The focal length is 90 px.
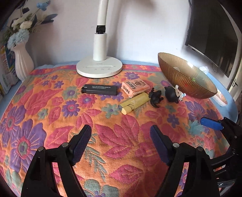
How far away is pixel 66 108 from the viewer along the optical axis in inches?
6.40

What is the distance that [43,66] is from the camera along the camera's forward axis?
26.4cm

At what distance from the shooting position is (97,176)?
0.294 feet

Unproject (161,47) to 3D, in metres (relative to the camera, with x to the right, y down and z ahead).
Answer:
(0.210, -0.266, 0.375)

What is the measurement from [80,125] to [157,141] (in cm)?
12.0

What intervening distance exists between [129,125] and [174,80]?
0.589 ft

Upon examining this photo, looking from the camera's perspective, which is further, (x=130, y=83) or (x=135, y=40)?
(x=135, y=40)

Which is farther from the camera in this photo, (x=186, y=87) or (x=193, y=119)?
(x=186, y=87)

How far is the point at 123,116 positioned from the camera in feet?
0.548

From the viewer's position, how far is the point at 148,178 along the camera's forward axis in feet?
0.302

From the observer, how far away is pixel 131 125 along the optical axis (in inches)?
6.14

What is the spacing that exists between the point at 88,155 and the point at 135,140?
0.244 ft

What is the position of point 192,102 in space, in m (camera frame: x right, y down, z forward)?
(0.222, 0.004, 0.222)

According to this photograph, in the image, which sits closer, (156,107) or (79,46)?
(156,107)

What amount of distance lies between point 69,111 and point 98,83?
0.349 feet

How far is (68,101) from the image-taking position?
0.176m

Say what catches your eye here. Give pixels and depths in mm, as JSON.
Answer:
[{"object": "flowery cloth", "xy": [106, 136], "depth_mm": 136}]

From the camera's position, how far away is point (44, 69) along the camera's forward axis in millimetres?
259
